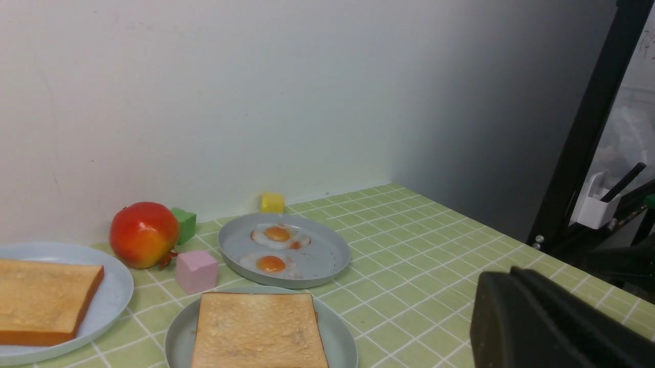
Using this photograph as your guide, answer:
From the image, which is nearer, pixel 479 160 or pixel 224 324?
pixel 224 324

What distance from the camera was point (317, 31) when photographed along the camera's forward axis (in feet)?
2.360

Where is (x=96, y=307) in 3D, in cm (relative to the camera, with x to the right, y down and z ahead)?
(-24.0, 12.2, 47.8)

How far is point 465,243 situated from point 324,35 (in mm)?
427

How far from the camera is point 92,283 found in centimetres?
48.9

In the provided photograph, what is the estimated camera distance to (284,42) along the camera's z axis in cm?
68.3

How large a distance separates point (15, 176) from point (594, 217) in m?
0.941

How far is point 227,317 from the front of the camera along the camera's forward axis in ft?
1.447

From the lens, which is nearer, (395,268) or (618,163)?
(395,268)

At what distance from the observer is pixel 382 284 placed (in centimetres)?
63.0

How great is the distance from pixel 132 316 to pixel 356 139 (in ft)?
1.761

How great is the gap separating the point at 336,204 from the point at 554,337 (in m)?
0.780

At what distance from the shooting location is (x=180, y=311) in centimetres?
46.8

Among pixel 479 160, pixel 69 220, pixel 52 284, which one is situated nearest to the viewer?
pixel 52 284

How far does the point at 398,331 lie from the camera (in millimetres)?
540

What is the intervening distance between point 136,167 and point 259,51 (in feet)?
0.764

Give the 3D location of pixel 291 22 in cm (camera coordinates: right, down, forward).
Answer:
(-5.7, -24.5, 67.8)

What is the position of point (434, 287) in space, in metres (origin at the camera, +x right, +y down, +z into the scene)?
(0.146, 0.138, 0.651)

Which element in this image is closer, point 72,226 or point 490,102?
point 72,226

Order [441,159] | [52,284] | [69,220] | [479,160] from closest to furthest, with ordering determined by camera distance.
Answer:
[52,284], [69,220], [441,159], [479,160]

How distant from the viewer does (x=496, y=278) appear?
0.108 m

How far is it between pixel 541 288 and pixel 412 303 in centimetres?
51.6

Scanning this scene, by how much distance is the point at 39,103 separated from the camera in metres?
0.491
